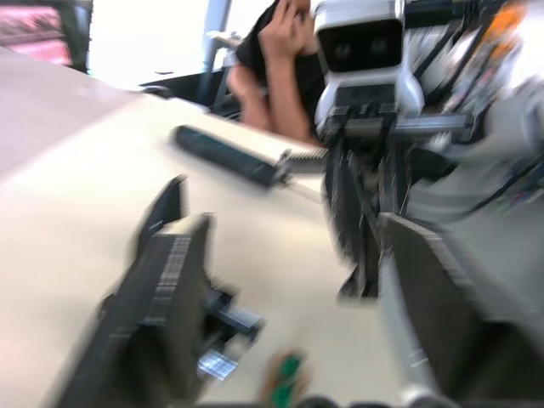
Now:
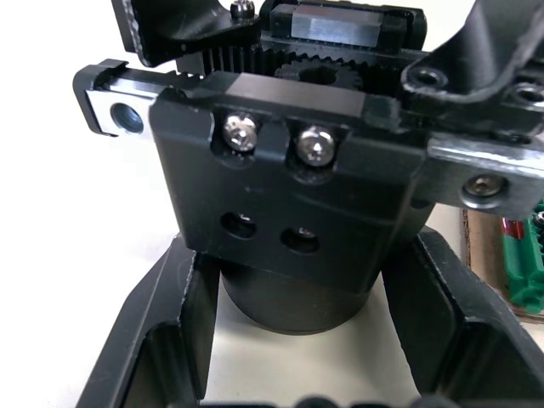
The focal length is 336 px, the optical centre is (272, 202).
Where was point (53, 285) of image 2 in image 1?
[42, 382]
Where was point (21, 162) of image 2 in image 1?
[30, 296]
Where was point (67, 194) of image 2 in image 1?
[57, 325]
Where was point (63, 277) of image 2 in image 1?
[48, 378]
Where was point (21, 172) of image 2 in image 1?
[30, 304]
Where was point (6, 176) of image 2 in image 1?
[20, 304]
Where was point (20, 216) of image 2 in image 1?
[27, 335]
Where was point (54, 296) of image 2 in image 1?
[42, 389]
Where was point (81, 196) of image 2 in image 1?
[64, 328]
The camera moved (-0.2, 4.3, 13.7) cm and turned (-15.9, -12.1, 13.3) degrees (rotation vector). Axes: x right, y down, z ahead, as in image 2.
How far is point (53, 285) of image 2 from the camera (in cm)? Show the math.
In image 1: (42, 382)
Lens distortion: small
Corrected for the turn = (42, 382) rotated by (15.9, 12.1, -13.3) degrees = (179, 295)
Parallax in x = 179 - 53 = 126 px
Pixels from centre = 179 - 272 = -93 px
Depth = (focal length * move right - pixels from centre * move ahead) / parallax = (336 * (-0.2) - (-93) * 13.7) / 126 = (-67.2 - (-1274.1)) / 126 = 1206.9 / 126 = 9.6 cm
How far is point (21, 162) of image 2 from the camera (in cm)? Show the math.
In image 1: (30, 296)
Lens distortion: small
Corrected for the turn = (30, 296) rotated by (15.9, 12.1, -13.3) degrees = (146, 233)
Parallax in x = 146 - 21 = 125 px
Pixels from centre = 146 - 272 = -126 px
Depth = (focal length * move right - pixels from centre * move ahead) / parallax = (336 * (-0.2) - (-126) * 13.7) / 125 = (-67.2 - (-1726.2)) / 125 = 1659 / 125 = 13.3 cm
